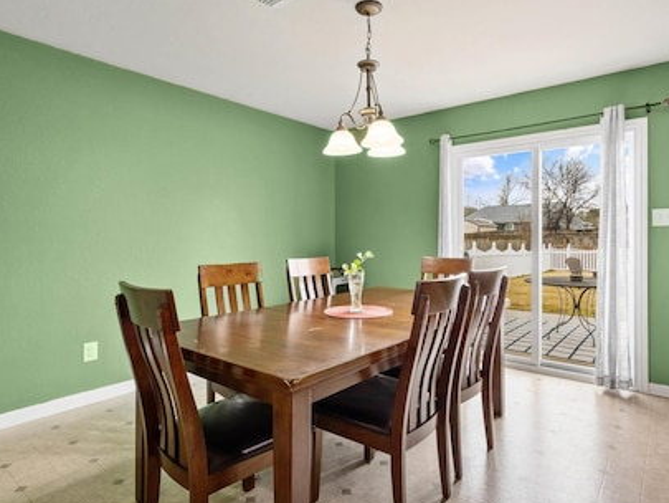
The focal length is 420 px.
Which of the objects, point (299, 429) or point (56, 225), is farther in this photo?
point (56, 225)

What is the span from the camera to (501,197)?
12.7 ft

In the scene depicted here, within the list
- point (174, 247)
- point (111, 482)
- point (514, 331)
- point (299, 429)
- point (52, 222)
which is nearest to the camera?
point (299, 429)

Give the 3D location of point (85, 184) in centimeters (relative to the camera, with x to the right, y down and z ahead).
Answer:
(-176, -48, 303)

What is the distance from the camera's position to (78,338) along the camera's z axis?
305cm

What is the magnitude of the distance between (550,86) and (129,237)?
3.65 m

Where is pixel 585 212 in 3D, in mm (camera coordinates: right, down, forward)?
(2183, -342, 3475)

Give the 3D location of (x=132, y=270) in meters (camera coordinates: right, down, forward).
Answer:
(-1.53, 0.13, 3.29)

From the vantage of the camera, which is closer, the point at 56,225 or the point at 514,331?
the point at 56,225

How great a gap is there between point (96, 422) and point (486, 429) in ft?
7.82

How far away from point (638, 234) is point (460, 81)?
1815 millimetres

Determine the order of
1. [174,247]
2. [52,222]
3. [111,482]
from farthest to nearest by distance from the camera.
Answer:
1. [174,247]
2. [52,222]
3. [111,482]

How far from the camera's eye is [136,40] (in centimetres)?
272

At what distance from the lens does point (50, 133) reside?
112 inches

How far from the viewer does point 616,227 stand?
3.02 meters

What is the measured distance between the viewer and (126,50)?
287cm

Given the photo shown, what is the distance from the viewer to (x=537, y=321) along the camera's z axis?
11.8 feet

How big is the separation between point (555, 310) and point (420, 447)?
3.34m

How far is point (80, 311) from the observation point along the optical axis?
3.05 meters

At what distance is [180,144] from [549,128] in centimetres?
315

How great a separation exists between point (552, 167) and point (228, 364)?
11.1 feet

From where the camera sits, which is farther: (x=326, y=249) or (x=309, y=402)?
(x=326, y=249)

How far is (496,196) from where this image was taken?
12.8ft
